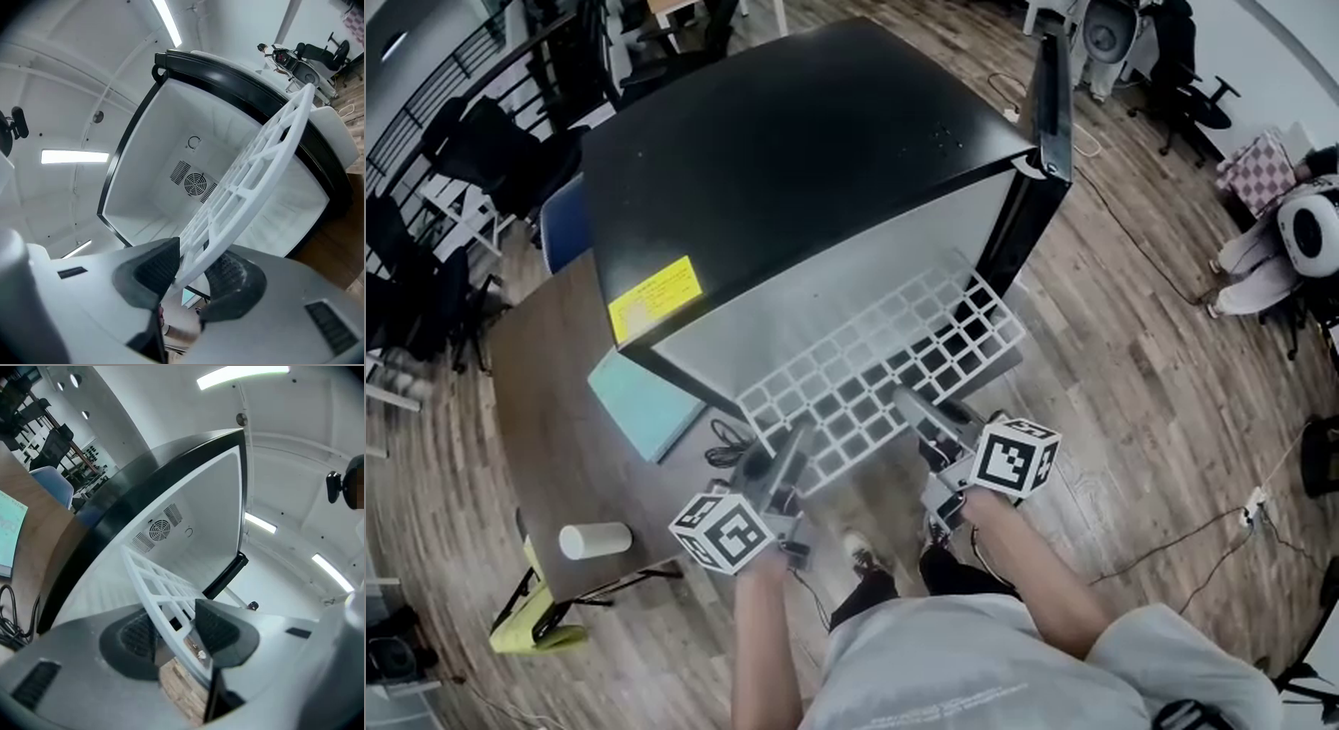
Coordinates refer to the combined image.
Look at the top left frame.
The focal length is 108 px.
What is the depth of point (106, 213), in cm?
24.7
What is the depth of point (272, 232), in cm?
23.8
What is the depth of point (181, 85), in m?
0.160
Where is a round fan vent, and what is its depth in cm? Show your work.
Location: (196, 182)
Edge pixels: (195, 173), (195, 196)
Apparent size = 196 - 173 = 23 px
True size ~ 8.3 cm
Depth = focal length * true size / apparent size = 108 * 8.3 / 23 = 39.0 cm
